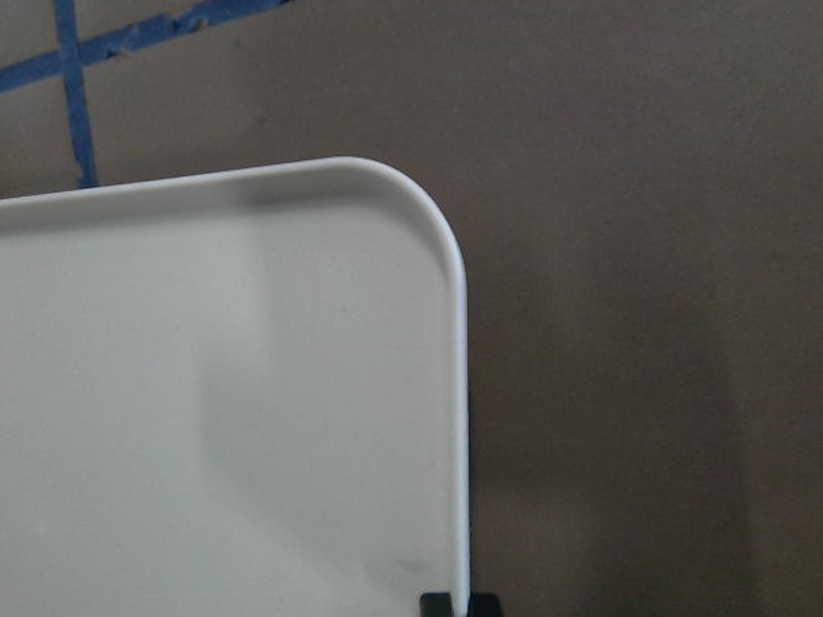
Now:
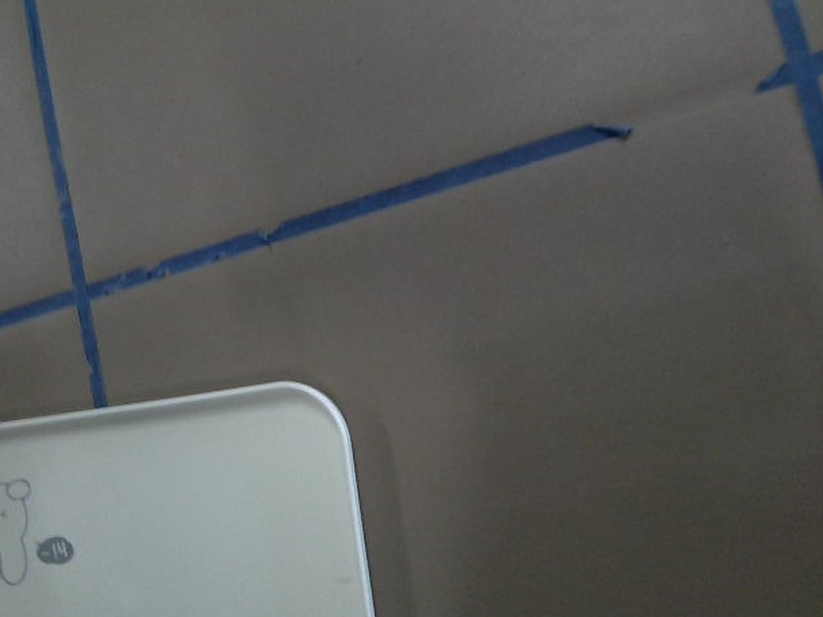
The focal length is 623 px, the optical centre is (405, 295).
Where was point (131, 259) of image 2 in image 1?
[148, 1]
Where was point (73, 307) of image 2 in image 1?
[58, 77]
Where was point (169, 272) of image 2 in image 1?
[206, 22]
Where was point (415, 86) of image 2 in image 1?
out of view
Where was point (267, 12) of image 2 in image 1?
out of view
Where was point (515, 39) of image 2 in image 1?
out of view
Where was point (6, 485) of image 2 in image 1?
out of view
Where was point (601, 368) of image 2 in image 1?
out of view
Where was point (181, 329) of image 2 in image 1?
[219, 114]
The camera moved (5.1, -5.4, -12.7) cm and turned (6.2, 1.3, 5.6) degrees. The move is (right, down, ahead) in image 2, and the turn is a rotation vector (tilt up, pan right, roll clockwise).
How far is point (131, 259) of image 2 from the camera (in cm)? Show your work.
Same point in image 1: (148, 1)
Lens distortion: small
Without the rotation = (148, 1) rotated by (-6.2, -1.3, -5.6) degrees = (119, 103)
Disparity in y = 103 - 259 = -156 px
Pixels from centre = 103 - 295 = -192 px
Depth = (focal length × move down - pixels from centre × move ahead) / disparity = (623 × (-5.4) - (-192) × (-12.7)) / (-156) = (-3364.2 - 2438.4) / (-156) = -5802.6 / (-156) = 37.2 cm
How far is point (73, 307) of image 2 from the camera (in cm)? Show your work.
Same point in image 1: (58, 77)
Lens distortion: small
Without the rotation = (58, 77) rotated by (-6.2, -1.3, -5.6) degrees = (33, 182)
Disparity in y = 182 - 307 = -125 px
Pixels from centre = 182 - 295 = -113 px
Depth = (focal length × move down - pixels from centre × move ahead) / disparity = (623 × (-5.4) - (-113) × (-12.7)) / (-125) = (-3364.2 - 1435.1) / (-125) = -4799.3 / (-125) = 38.4 cm
